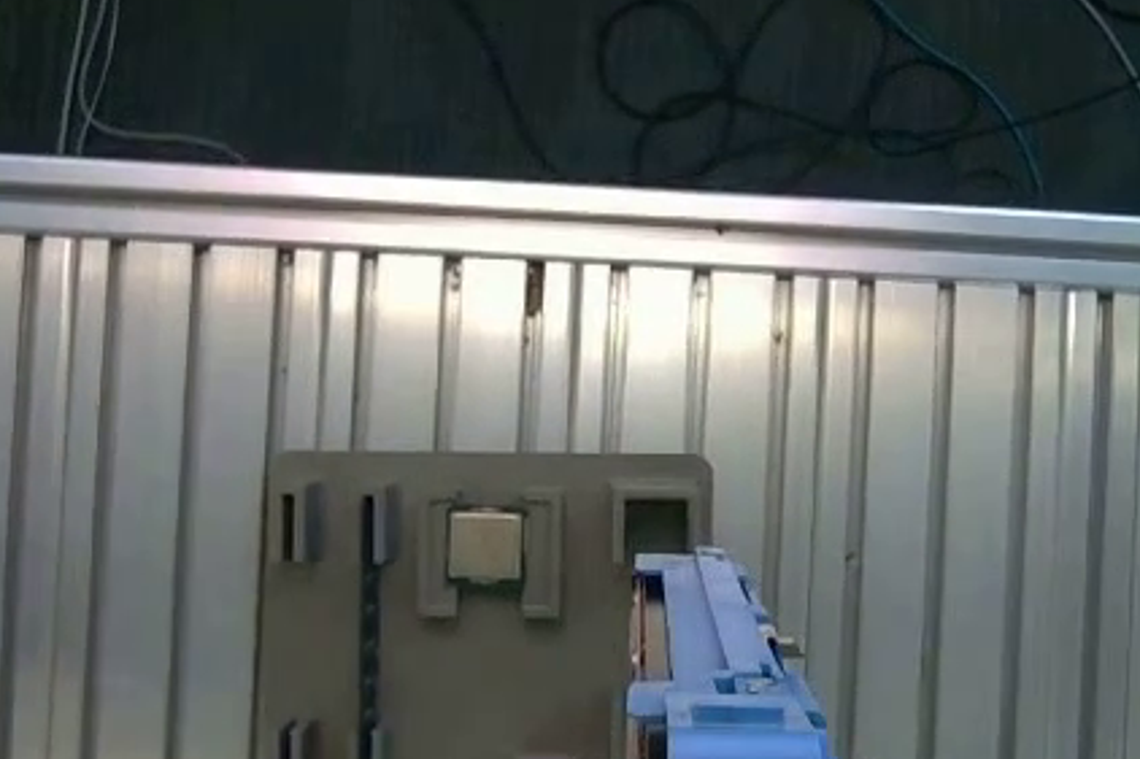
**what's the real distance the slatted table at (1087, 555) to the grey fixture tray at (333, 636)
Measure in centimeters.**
36.4

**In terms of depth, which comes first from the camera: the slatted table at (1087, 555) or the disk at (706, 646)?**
disk

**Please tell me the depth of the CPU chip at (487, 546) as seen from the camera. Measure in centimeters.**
49.1

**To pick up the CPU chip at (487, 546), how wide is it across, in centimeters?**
3.4

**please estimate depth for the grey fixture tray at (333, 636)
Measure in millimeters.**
497

